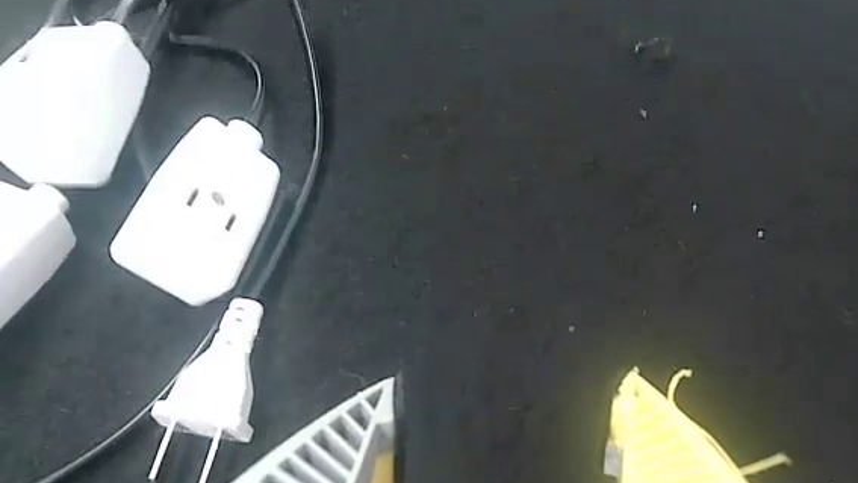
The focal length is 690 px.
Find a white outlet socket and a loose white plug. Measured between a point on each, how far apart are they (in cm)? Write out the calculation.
White outlet socket: at (197, 211), depth ≈ 19.0 cm
Loose white plug: at (209, 394), depth ≈ 17.7 cm
Offset in the image plane ≈ 4.9 cm
Depth offset = 19.0 - 17.7 = 1.3 cm
Straight-line distance = sqrt(offset in the image plane^2 + depth offset^2) = sqrt(4.9^2 + 1.3^2) = 5.1 cm
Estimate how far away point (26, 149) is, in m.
0.202
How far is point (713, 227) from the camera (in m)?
0.235
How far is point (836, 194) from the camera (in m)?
0.246
